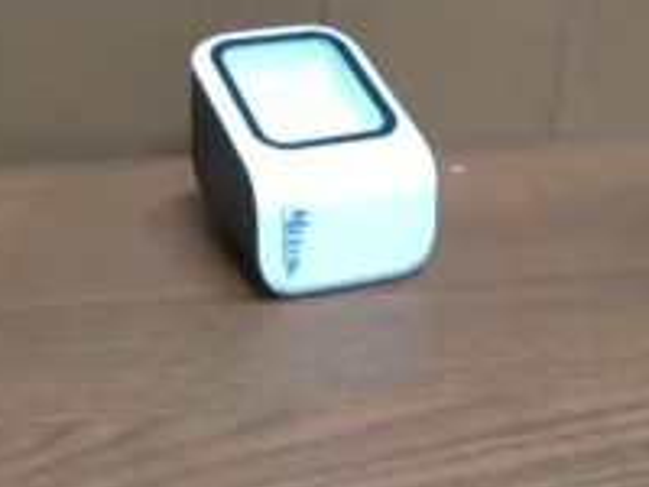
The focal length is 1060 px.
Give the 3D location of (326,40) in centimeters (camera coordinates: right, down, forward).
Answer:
(-0.1, -10.1, 54.0)

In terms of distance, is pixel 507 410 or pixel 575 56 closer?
pixel 507 410

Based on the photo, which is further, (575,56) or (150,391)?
(575,56)

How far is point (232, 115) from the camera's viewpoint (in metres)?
0.487

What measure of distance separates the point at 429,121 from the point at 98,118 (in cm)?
20.0

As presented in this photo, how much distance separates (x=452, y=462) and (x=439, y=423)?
2.2cm

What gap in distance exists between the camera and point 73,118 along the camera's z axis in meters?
0.611

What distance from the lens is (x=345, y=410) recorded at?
0.415 meters

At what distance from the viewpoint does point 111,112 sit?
0.614 m

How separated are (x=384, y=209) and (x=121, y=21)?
0.673ft

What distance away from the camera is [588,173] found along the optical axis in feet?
2.083

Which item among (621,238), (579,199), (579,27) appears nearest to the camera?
(621,238)

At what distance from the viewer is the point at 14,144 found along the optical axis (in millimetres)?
608

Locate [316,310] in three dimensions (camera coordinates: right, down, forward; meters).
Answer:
(-0.005, 0.030, 0.481)

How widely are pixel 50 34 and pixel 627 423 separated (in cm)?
36.5

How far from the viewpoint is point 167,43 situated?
0.604 m

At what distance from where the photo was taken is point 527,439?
1.339 ft

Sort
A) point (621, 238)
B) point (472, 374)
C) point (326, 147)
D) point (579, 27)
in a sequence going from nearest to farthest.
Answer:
point (472, 374) < point (326, 147) < point (621, 238) < point (579, 27)

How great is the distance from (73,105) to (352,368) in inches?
10.40

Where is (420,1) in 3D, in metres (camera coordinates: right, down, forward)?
(0.051, -0.137, 0.627)

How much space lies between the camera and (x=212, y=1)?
598mm

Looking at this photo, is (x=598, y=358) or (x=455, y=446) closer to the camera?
(x=455, y=446)

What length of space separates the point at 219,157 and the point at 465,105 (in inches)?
8.38
